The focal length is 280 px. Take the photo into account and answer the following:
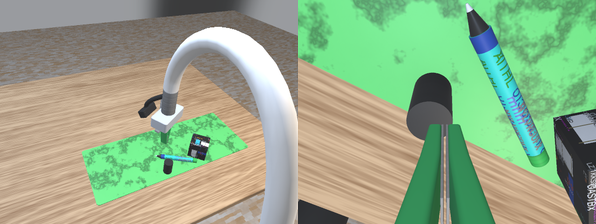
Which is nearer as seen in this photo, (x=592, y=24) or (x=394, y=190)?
(x=592, y=24)

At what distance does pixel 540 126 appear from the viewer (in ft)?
0.78

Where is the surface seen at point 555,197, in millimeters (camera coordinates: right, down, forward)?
(111, 88, 284)

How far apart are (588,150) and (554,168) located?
76 mm

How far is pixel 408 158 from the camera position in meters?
0.26

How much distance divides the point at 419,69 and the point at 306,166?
0.493 ft

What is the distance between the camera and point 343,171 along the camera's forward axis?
0.876ft

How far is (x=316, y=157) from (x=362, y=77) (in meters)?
0.10

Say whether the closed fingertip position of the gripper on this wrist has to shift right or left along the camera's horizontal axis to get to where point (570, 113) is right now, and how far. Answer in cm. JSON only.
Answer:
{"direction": "right", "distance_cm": 10.4}

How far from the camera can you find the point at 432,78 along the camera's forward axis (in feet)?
0.67

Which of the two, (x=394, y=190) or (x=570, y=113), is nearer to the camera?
(x=570, y=113)

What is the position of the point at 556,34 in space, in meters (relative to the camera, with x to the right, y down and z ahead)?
(0.079, -0.056, 0.199)

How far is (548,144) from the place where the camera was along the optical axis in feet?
0.81

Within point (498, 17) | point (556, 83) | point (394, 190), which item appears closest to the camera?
point (498, 17)

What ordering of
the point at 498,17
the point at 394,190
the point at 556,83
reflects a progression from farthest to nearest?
the point at 394,190, the point at 556,83, the point at 498,17

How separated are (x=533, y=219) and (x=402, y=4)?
0.828ft

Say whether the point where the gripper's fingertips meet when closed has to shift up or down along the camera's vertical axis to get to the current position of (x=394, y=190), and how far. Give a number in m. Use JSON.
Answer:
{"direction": "down", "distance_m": 0.065}

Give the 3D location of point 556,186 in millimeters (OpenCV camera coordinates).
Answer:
(110, 74, 276)

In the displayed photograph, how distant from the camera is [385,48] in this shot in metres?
0.20

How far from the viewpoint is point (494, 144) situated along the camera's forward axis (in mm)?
247

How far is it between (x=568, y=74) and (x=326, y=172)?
0.23 m

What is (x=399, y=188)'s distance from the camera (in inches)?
10.93

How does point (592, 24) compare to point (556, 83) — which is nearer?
point (592, 24)

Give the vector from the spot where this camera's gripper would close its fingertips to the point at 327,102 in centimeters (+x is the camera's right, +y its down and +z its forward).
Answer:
(-9.8, -2.2, 12.5)

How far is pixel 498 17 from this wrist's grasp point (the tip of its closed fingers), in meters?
0.12

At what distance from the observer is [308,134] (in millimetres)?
246

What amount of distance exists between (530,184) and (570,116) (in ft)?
0.28
